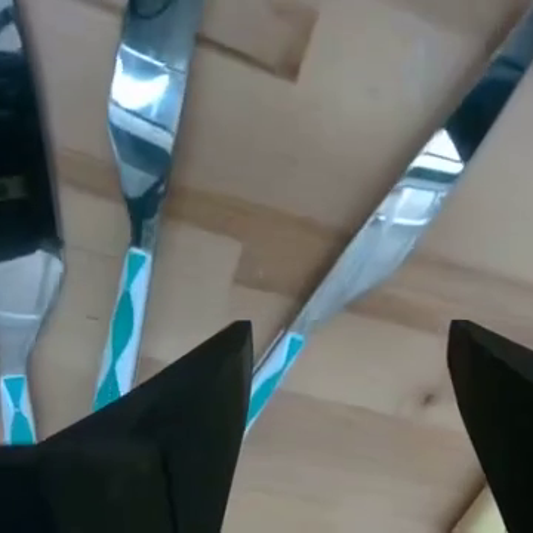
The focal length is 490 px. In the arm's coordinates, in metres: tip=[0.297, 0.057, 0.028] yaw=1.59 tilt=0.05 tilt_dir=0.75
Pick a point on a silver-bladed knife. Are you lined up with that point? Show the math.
Silver-bladed knife: pixel (373, 256)
Spot straight below the gripper: (347, 275)
Gap right in the image ≈ 0.008 m
Gap up in the image ≈ 0.005 m
Image right, in the arm's axes = (cos(yaw), sin(yaw)) = (cos(1.59), sin(1.59)) = (-0.019, 1.000)
Image up, in the arm's axes = (-sin(yaw), cos(yaw)) = (-1.000, -0.019)
Move = gap right * image right + gap up * image up = 0.008 * (-0.019, 1.000) + 0.005 * (-1.000, -0.019) = (-0.005, 0.008) m
Target = tip + move = (0.297, 0.057) + (-0.005, 0.008) = (0.292, 0.065) m
Distance to move = sqrt((-0.005)^2 + 0.008^2) = 0.009 m
Lined up (within 0.02 m)? 0.009 < 0.02, so yes
